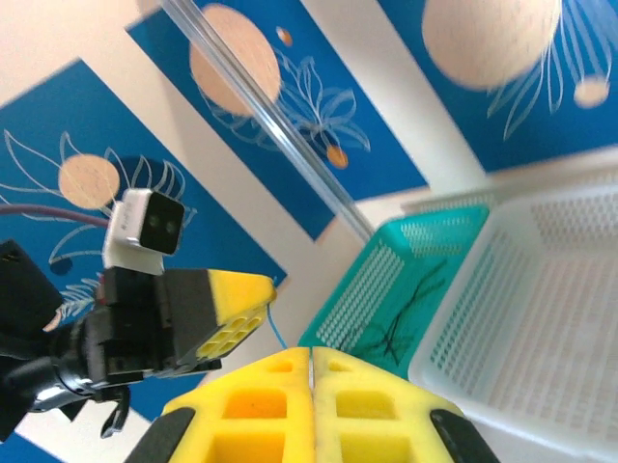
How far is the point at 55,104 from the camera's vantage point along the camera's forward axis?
2.272ft

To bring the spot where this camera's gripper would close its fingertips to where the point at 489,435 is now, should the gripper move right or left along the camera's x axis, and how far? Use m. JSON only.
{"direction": "right", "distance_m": 0.220}

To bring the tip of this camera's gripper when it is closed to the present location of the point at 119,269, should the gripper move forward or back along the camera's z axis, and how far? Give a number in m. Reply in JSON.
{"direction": "forward", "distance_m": 0.136}

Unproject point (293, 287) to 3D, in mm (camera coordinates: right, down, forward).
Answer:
(-34, 136, 914)

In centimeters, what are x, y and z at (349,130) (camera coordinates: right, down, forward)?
(8.8, -21.1, 79.3)

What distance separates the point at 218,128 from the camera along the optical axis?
33.34 inches

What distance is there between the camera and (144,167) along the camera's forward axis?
0.764 metres

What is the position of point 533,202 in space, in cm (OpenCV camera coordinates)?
(34.0, -4.4, 56.5)

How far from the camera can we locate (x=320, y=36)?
0.662 meters

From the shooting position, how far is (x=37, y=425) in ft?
2.080

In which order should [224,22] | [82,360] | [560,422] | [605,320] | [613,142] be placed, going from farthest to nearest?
[224,22]
[613,142]
[605,320]
[560,422]
[82,360]

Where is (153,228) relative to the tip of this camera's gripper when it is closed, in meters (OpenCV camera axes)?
(-0.110, -0.036, 0.172)

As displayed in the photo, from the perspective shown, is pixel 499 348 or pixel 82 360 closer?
pixel 82 360

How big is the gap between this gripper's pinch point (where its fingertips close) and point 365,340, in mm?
670

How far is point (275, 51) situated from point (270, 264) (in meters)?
0.459

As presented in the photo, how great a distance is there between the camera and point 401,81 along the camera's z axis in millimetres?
628

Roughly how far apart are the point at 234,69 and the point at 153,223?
2.233 ft

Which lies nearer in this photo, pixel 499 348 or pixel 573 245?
pixel 499 348

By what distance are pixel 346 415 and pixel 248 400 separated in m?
0.019

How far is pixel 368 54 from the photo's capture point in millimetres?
627

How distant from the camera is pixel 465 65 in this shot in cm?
54.1

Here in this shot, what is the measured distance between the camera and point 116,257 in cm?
25.5

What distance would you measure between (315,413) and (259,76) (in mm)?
873

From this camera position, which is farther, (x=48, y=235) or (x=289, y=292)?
(x=289, y=292)

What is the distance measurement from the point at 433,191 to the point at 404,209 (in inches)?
4.40

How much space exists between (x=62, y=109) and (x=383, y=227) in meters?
0.668

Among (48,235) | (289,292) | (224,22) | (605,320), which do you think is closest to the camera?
(605,320)
